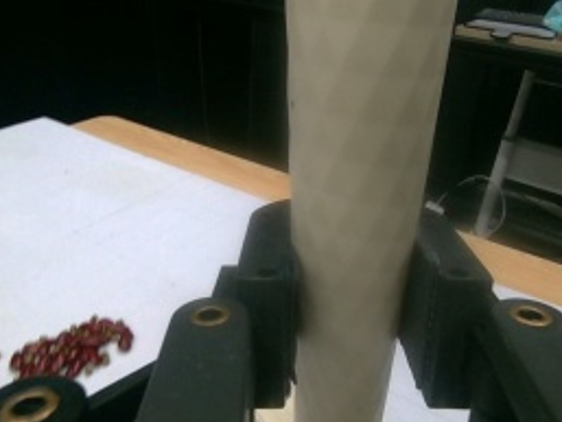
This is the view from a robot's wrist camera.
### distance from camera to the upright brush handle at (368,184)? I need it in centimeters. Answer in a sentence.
Relative to the camera, the upright brush handle at (368,184) sits at a depth of 7.2cm.

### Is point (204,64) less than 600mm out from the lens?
No

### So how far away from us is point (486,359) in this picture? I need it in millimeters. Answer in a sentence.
Relative to the camera, point (486,359) sits at a depth of 70mm.

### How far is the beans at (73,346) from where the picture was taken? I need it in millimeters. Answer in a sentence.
The range from the camera to the beans at (73,346) is 308mm.

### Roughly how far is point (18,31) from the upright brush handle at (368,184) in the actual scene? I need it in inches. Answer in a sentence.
The Euclidean distance from point (18,31) to the upright brush handle at (368,184) measures 50.1in.

